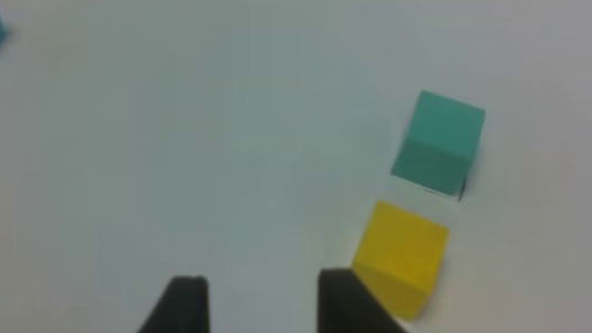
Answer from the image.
In a left-right mirrored copy of this photo, which side shows the yellow cube seen at x=399, y=254, right or left?
left

To tow the yellow cube seen at x=399, y=254 closer to the centre of the photo, which side of it should the rope be tied to, right or left?
left

